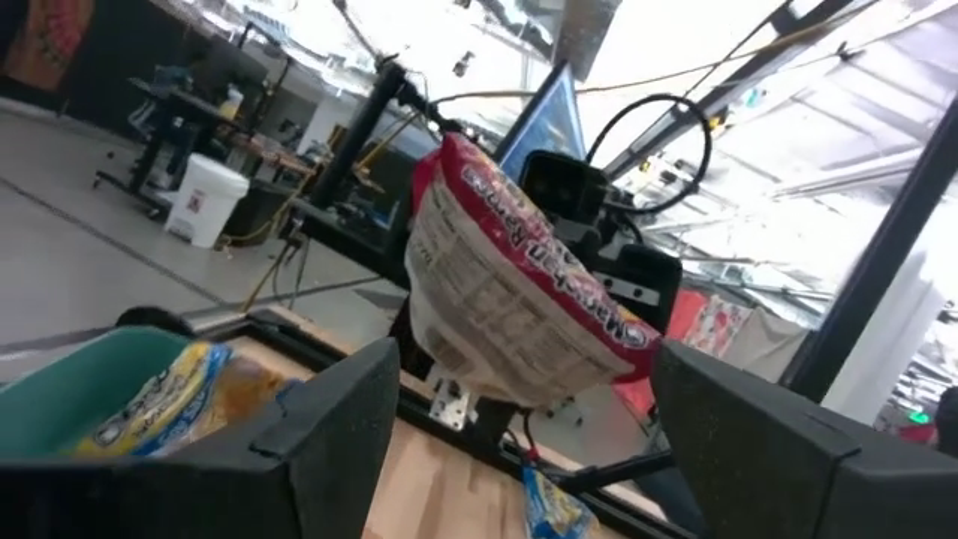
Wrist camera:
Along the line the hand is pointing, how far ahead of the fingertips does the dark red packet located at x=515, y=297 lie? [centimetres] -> 9.1 centimeters
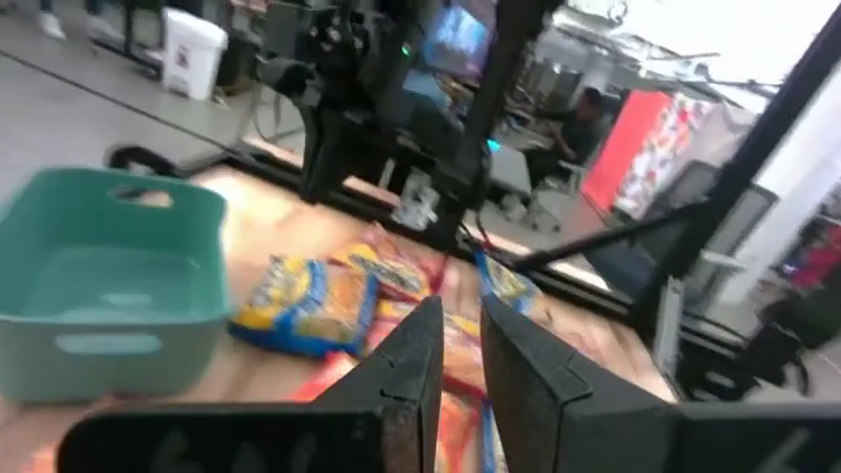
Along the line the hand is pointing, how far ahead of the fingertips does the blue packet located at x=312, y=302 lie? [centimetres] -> 25.9 centimeters
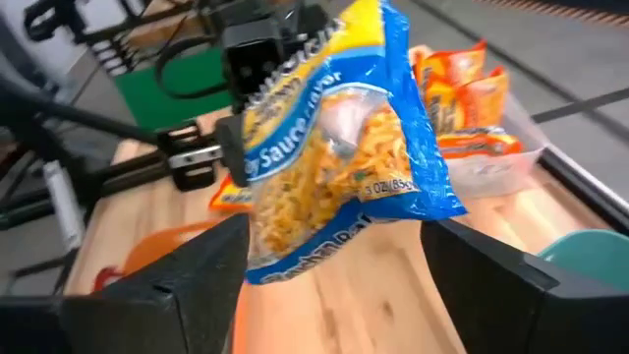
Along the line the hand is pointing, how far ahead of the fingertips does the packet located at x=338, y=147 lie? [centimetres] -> 2.5 centimeters
